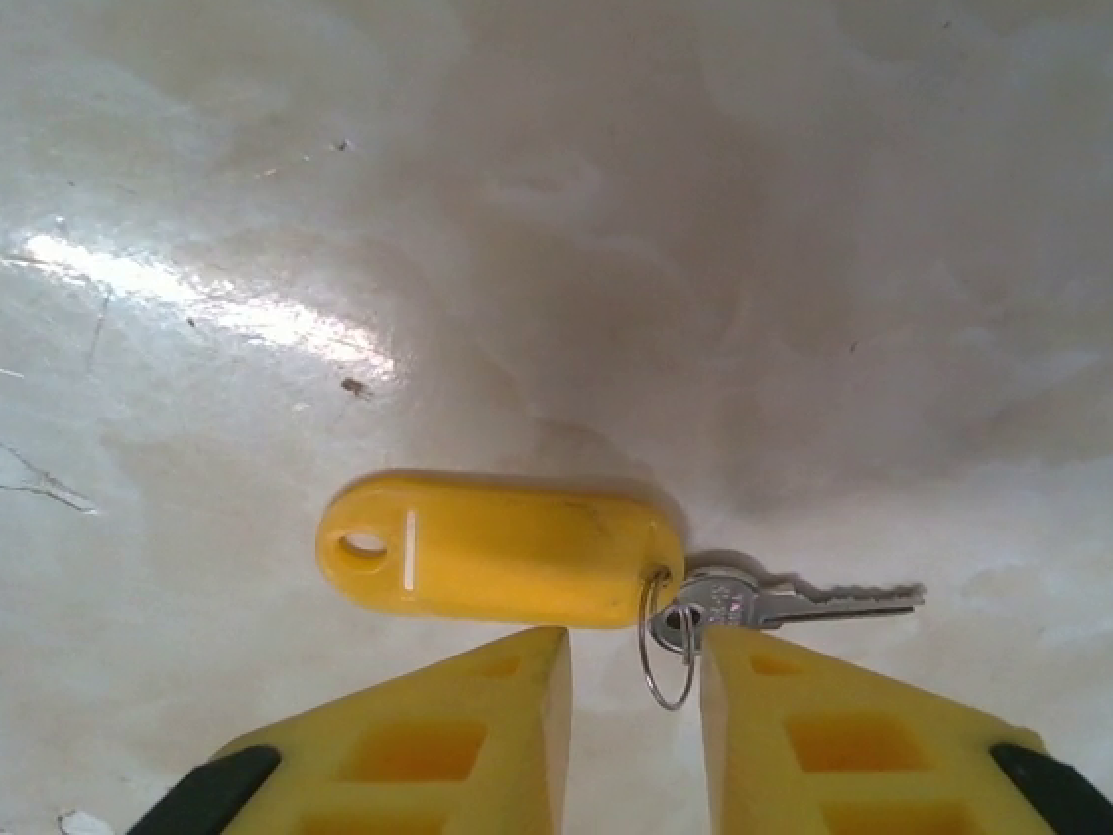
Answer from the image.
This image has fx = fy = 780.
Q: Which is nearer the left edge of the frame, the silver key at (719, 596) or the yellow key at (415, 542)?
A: the yellow key
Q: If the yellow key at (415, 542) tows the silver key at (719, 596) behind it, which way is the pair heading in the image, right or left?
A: left
